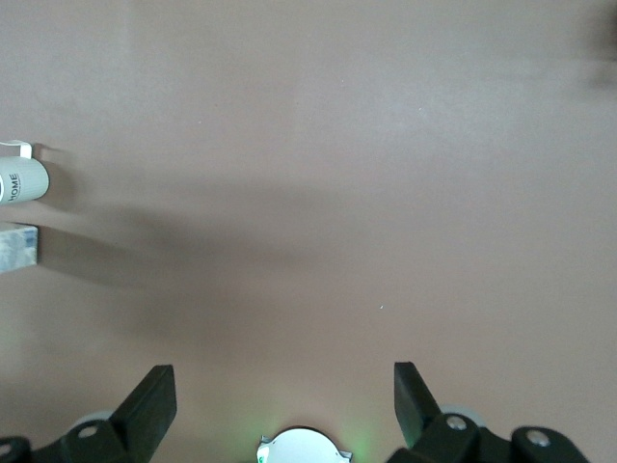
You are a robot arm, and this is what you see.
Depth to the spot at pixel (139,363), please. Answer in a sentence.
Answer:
I'd say 0.736 m.
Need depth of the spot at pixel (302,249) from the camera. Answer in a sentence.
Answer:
I'd say 0.644 m.
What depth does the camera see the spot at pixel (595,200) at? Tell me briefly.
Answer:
Roughly 0.572 m.
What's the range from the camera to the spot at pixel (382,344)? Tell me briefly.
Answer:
Roughly 0.667 m.
